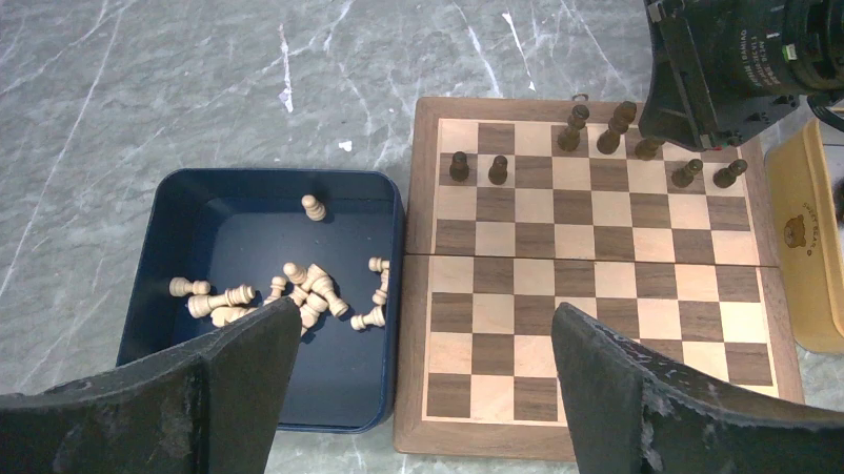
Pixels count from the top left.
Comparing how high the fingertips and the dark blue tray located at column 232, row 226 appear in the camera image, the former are lower.
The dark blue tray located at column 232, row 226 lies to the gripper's left.
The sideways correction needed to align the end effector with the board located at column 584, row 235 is 11.5 centimeters right.
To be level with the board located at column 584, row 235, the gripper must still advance 15.5 centimeters.
